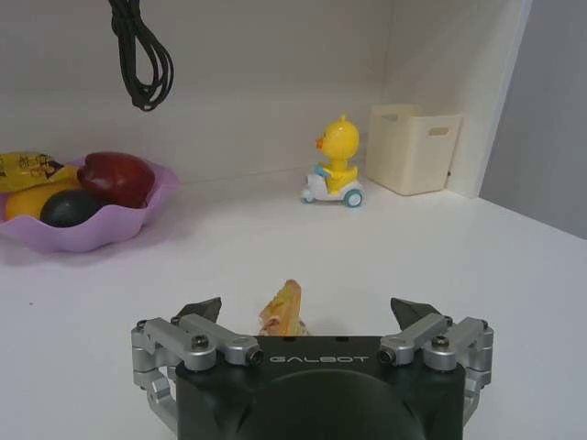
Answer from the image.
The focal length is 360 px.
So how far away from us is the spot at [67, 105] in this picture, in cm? 47.0
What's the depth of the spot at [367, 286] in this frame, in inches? 13.9
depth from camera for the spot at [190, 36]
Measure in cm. 50.3
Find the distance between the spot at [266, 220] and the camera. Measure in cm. 47.5
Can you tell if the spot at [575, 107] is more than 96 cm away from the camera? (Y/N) N
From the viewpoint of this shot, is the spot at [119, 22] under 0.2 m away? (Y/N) N
